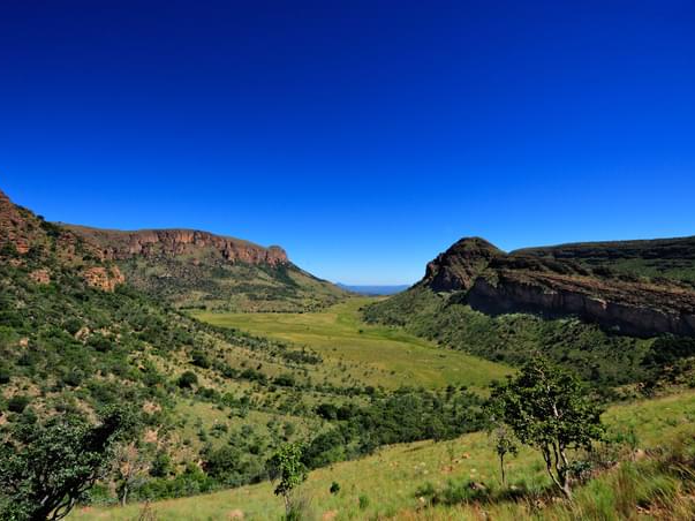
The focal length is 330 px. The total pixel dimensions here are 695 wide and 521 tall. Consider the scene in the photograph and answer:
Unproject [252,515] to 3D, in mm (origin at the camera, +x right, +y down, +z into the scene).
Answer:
(-4635, 12724, 16585)

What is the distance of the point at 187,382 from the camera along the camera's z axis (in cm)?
4122

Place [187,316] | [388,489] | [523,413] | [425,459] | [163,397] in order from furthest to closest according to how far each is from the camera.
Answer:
[187,316]
[163,397]
[425,459]
[388,489]
[523,413]

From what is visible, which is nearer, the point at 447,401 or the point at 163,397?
the point at 163,397

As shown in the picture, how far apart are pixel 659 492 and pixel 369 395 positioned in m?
59.6

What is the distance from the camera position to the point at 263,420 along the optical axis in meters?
39.1

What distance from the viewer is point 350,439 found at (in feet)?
126

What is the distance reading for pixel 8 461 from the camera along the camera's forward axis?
488 inches

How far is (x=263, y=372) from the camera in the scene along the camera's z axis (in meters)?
58.1

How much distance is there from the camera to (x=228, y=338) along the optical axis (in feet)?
235

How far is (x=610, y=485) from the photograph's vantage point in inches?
142

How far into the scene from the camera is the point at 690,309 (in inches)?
2313

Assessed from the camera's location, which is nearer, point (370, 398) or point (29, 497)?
point (29, 497)

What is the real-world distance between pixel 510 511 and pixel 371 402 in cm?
5303

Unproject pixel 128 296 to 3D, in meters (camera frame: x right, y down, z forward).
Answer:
(-37.52, 6.30, 58.68)

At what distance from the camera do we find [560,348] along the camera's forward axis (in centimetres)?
7144

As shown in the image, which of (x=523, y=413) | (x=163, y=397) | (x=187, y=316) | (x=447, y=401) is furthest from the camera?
(x=187, y=316)

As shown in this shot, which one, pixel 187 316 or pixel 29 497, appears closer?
pixel 29 497

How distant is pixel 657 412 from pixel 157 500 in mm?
32205

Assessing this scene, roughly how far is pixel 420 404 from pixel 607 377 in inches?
1330

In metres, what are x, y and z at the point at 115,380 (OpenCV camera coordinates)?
(-21.79, 11.43, 32.27)

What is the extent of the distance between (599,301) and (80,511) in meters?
92.7

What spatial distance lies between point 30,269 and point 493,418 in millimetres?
53541
